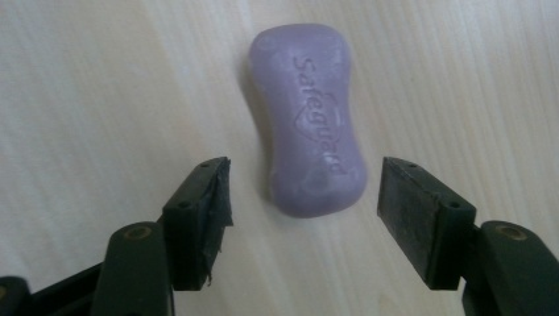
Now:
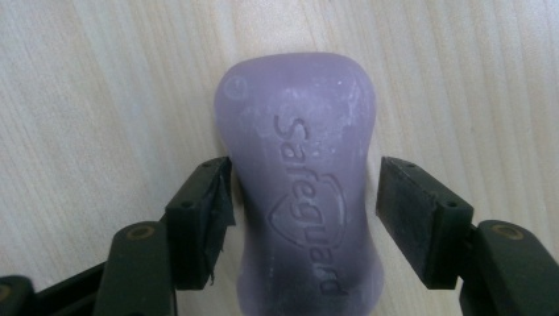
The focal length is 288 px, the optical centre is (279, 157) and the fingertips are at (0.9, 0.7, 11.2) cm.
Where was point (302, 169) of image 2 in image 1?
[312, 90]
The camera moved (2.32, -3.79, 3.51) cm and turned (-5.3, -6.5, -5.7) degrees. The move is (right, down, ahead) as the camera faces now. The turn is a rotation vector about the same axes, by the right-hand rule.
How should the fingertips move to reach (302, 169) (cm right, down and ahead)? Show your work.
Match in image 1: (312, 90)
Lens distortion: small
With the camera's turn undone = (312, 90) rotated by (5.3, 6.5, 5.7) degrees = (355, 65)
Parallax in y = 65 - 169 = -104 px
Pixels from centre = 65 - 157 = -92 px
Depth = (focal length × move down - pixels from centre × move ahead) / parallax = (288 × (-3.79) - (-92) × 3.51) / (-104) = (-1091.52 - (-322.92)) / (-104) = -768.6 / (-104) = 7.4 cm
Right of the camera = (x - centre x) × depth / focal length = (302 - 279) × 7.4 / 288 = 0.6 cm
Down from the camera = (y - centre y) × depth / focal length = (169 - 157) × 7.4 / 288 = 0.3 cm
Offset = (right, down, depth) - fingertips = (0.6, 0.3, 7.4) - (0.9, 0.7, 11.2) = (-0.3, -0.4, -3.8) cm
If I closed now, would that point be between the fingertips? maybe
